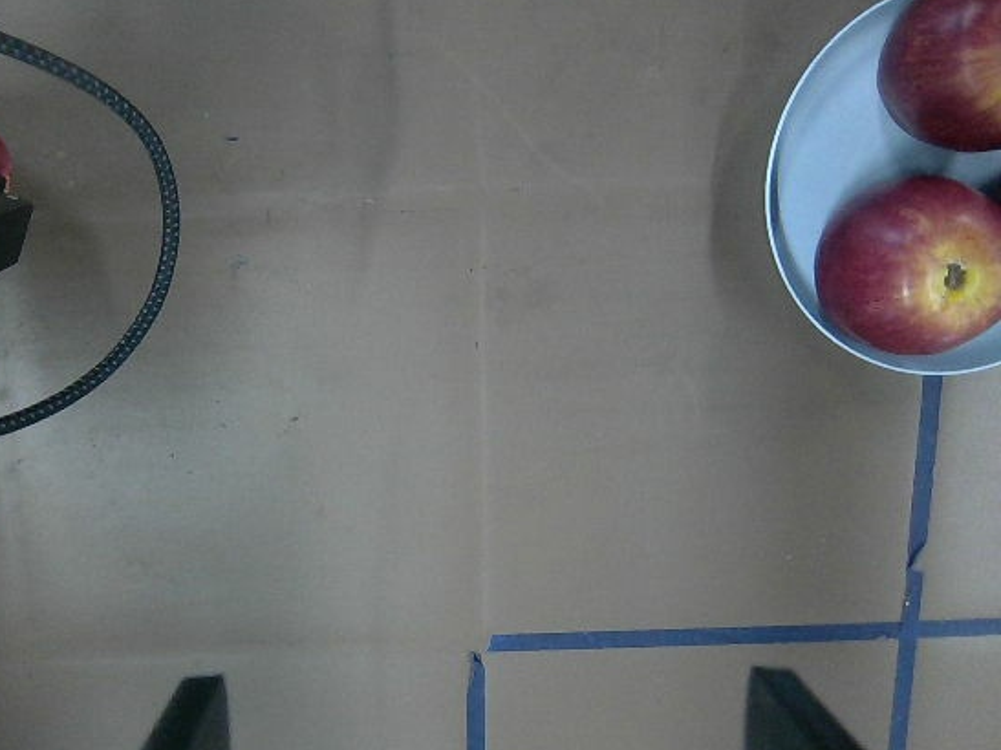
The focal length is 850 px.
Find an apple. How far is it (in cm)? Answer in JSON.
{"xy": [910, 257], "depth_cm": 35.5}
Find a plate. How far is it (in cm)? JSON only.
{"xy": [840, 147], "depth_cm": 40.4}
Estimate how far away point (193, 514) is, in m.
0.45
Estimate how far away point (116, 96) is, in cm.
40.4
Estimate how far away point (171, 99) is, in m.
0.41
